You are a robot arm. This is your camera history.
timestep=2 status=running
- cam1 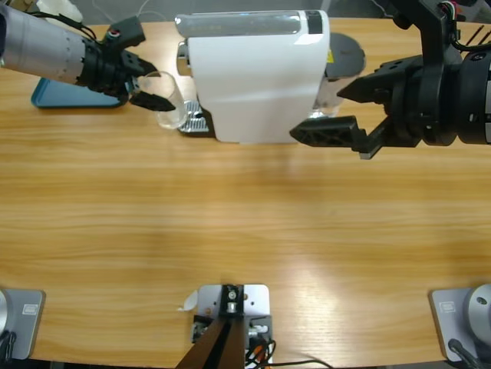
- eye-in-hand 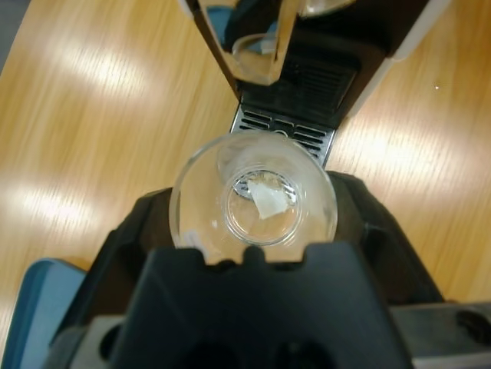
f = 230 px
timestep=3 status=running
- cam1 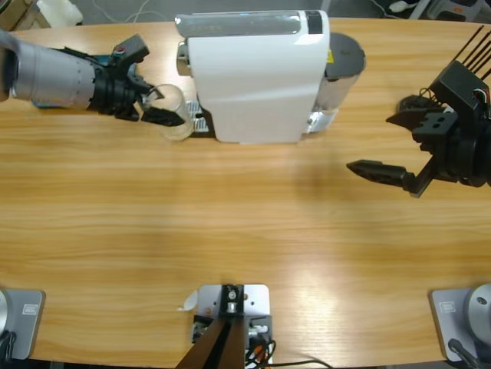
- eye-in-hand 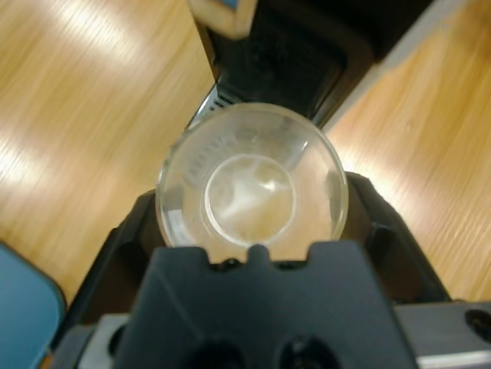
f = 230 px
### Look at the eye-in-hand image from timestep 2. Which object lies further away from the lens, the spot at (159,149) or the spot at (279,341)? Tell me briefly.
The spot at (159,149) is further away.

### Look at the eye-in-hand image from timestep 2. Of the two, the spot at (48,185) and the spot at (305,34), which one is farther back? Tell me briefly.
The spot at (48,185), by depth.

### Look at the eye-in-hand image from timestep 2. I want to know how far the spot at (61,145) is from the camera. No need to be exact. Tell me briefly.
Estimated at 25 centimetres.

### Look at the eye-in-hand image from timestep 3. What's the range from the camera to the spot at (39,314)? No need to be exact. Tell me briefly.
Depth: 18 centimetres.

